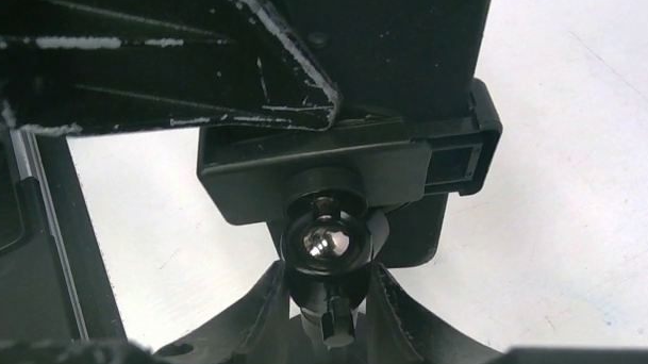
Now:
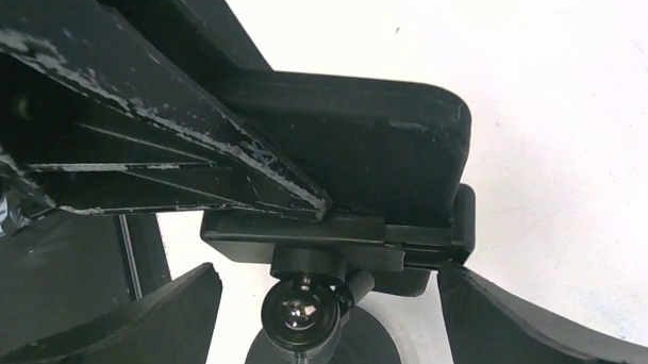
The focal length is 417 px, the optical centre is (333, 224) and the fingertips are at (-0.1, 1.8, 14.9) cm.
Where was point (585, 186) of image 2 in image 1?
[545, 175]
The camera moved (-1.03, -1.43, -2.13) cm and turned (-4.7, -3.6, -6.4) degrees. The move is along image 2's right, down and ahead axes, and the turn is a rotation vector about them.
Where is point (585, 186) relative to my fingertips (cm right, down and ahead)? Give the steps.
Same point in image 1: (545, 175)
Lens distortion: small
With the camera's turn undone = (545, 175) rotated by (4.7, 3.6, 6.4) degrees = (588, 164)
Shift in y = 164 − 186 = -22 px
Pixels from centre = 164 − 224 = -60 px
Depth = (focal length × move down − pixels from centre × move ahead) / shift = (417 × (-1.43) − (-60) × (-2.13)) / (-22) = (-596.31 − 127.8) / (-22) = -724.11 / (-22) = 32.9 cm
Right of the camera ≈ 20.2 cm
Down from the camera ≈ -3.0 cm
Offset = (right, down, depth) − fingertips = (20.2, -3.0, 32.9) − (-0.1, 1.8, 14.9) = (20.3, -4.8, 18.0) cm
Would closing now pinch that exact spot? no
